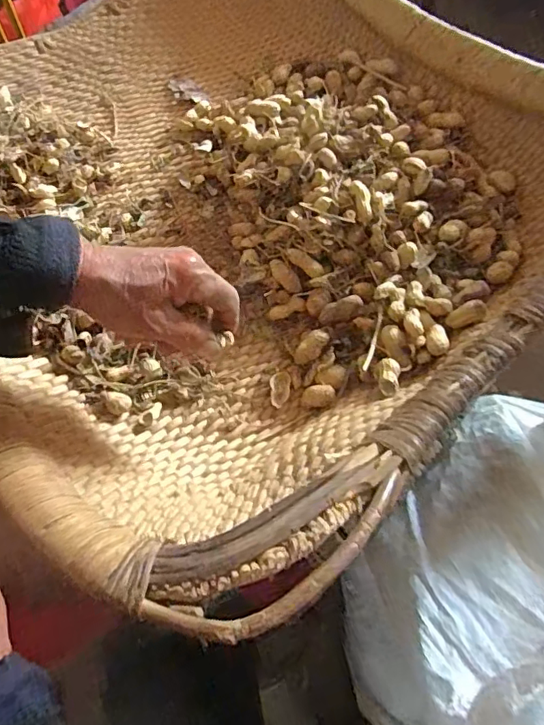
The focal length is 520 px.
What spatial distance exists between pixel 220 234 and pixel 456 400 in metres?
0.267

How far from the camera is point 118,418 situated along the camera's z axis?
1.443 feet

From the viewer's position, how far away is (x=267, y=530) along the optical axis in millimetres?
313

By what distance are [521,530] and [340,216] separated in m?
0.264

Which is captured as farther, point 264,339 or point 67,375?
point 264,339

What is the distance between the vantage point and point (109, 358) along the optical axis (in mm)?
454

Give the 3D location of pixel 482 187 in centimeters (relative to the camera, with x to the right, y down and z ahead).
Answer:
(19.8, -17.9, 51.6)

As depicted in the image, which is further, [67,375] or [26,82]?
[26,82]

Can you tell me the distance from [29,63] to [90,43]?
8.1 cm

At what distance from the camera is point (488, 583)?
0.373 m

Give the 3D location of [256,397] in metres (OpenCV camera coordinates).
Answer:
(-0.021, 0.022, 0.472)

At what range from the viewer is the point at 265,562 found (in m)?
0.304

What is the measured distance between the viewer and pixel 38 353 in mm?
444

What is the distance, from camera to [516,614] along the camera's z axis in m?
0.343

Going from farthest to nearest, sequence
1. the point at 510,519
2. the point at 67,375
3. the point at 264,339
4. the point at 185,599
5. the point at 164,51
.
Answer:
the point at 164,51, the point at 264,339, the point at 67,375, the point at 510,519, the point at 185,599

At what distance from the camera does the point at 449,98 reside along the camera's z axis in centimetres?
54.1

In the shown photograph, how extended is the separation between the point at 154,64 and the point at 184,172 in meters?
0.173

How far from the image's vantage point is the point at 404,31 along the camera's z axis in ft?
1.776

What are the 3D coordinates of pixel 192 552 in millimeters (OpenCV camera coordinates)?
(-49, 95, 307)

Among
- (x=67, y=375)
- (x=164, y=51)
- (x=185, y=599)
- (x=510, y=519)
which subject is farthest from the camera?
(x=164, y=51)

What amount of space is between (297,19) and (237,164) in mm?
261

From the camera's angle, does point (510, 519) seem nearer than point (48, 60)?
Yes

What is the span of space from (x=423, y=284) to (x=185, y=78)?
14.88 inches
